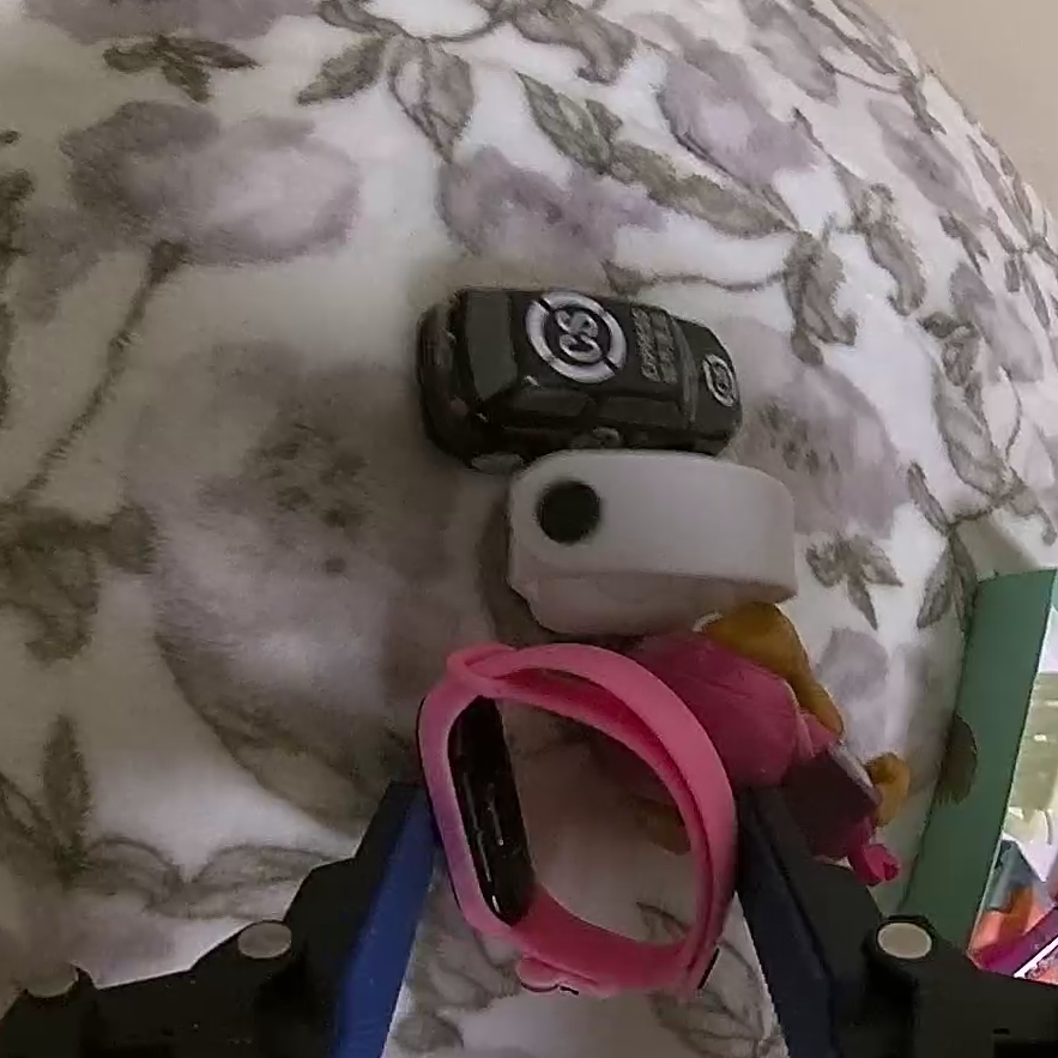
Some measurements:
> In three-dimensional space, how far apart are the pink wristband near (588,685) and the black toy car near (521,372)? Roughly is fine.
roughly 5 centimetres
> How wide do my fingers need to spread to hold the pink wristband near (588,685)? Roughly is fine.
roughly 5 centimetres
